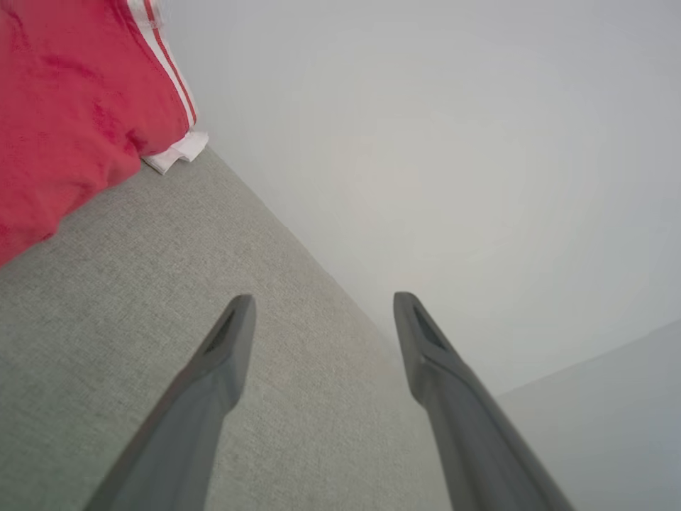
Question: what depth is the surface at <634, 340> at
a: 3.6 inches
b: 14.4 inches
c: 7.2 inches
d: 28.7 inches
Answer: d: 28.7 inches

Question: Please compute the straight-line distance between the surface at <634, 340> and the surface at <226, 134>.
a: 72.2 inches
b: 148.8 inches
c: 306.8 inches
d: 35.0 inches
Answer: d: 35.0 inches

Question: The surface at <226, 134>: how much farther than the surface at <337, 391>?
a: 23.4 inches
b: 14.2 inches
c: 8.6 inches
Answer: c: 8.6 inches

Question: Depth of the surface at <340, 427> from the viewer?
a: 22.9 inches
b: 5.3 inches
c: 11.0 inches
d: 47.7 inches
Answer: c: 11.0 inches

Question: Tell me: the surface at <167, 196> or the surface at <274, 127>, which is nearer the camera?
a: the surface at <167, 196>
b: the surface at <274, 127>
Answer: a: the surface at <167, 196>

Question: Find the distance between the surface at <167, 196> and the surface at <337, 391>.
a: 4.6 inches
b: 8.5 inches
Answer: b: 8.5 inches

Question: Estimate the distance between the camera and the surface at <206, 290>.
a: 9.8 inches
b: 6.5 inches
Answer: a: 9.8 inches

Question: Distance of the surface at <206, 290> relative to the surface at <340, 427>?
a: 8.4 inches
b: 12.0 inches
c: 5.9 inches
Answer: c: 5.9 inches

